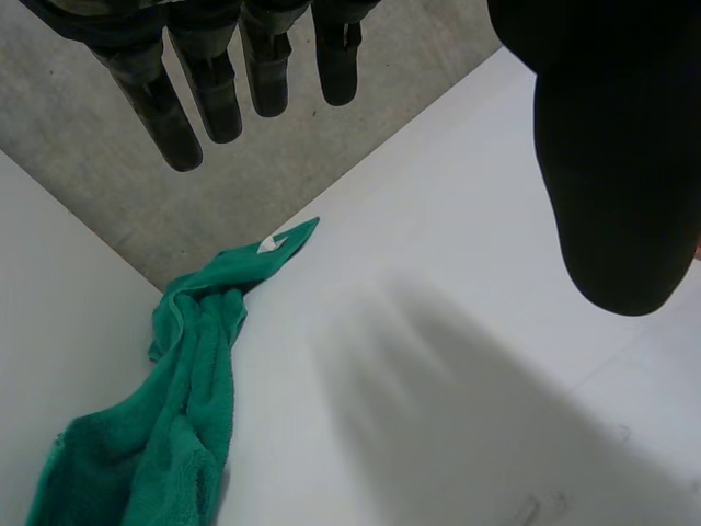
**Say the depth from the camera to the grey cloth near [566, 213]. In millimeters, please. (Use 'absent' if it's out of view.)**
absent

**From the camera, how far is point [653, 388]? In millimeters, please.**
Around 158 mm

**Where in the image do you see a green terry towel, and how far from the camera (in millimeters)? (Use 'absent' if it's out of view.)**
[187, 416], 328 mm

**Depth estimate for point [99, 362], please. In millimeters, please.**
Around 431 mm

